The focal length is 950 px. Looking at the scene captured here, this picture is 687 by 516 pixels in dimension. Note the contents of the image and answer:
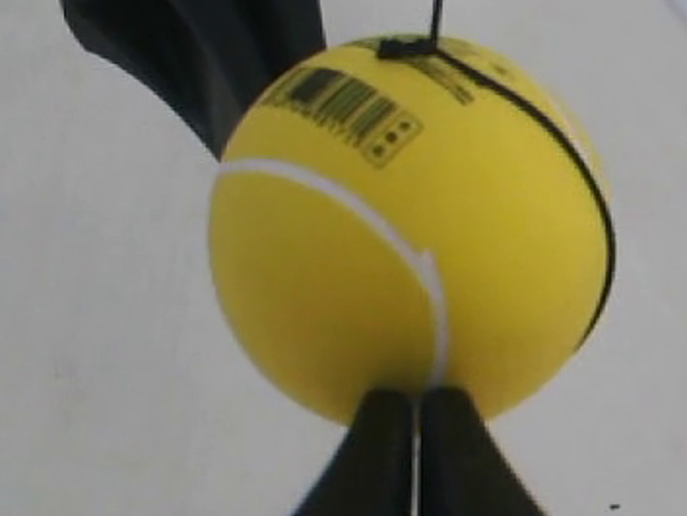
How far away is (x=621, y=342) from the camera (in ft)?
1.029

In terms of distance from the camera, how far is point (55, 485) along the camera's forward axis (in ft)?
0.861

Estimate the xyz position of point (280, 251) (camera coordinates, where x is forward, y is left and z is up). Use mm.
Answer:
(116, 7, 1)

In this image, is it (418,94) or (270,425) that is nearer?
(418,94)

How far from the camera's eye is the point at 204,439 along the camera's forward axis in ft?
0.906

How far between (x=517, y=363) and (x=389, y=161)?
0.096 ft

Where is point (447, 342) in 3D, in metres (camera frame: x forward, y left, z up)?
(0.113, -0.012, -0.010)

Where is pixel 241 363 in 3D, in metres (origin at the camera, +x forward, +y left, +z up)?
(0.298, 0.031, -0.032)

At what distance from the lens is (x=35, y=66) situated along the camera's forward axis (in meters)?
0.420

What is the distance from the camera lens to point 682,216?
0.368m

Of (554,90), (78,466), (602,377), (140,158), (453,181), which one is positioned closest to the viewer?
(453,181)

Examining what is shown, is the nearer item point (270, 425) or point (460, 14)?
point (270, 425)

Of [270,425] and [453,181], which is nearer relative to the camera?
[453,181]

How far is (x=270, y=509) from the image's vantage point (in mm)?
260

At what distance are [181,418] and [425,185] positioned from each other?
0.613 ft

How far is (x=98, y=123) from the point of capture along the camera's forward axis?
39.2 centimetres

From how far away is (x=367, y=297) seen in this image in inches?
4.43

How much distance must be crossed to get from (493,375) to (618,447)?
0.180 meters

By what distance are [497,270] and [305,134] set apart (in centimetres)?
2.8

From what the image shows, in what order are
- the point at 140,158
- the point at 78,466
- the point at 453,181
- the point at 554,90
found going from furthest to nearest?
1. the point at 554,90
2. the point at 140,158
3. the point at 78,466
4. the point at 453,181

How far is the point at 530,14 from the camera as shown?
0.496 meters

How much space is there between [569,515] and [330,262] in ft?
0.579

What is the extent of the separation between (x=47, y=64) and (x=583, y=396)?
27.0 centimetres
